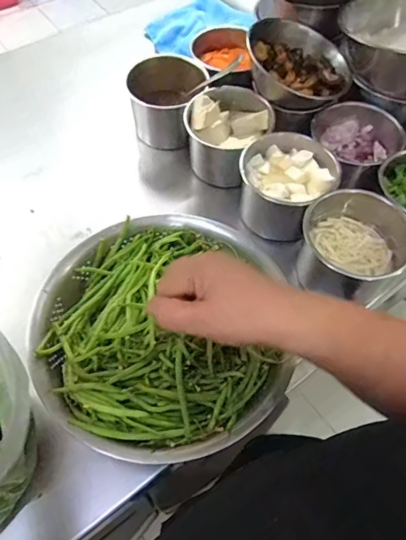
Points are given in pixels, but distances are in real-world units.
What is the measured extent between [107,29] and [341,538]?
2.996ft

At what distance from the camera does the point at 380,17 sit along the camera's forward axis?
0.60 meters

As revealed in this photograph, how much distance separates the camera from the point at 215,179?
60.4 cm

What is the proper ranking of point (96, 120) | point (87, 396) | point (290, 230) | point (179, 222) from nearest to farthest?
point (87, 396) < point (179, 222) < point (290, 230) < point (96, 120)

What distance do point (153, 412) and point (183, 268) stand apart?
139 millimetres

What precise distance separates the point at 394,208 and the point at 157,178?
1.149 ft

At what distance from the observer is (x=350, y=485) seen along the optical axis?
14.51 inches

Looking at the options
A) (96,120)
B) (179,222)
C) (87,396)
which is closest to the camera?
(87,396)

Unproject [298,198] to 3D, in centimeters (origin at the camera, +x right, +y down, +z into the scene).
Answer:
(11.7, -8.8, 52.2)

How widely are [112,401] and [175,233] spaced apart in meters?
0.20

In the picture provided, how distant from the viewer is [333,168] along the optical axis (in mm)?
535

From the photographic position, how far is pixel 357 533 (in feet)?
1.16

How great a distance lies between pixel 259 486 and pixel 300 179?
1.182 feet

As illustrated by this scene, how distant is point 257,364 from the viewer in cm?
41.6

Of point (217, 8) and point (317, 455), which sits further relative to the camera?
point (217, 8)

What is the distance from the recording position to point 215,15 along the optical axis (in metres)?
0.79

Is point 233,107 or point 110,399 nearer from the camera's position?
point 110,399

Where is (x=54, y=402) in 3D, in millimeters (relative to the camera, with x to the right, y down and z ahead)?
(-130, 116, 371)

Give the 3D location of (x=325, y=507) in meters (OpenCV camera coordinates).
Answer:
(0.107, 0.206, 0.367)

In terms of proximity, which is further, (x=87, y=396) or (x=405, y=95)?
(x=405, y=95)

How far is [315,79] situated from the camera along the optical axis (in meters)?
0.59

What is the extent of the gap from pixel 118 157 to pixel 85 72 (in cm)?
19.0

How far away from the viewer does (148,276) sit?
0.46 meters
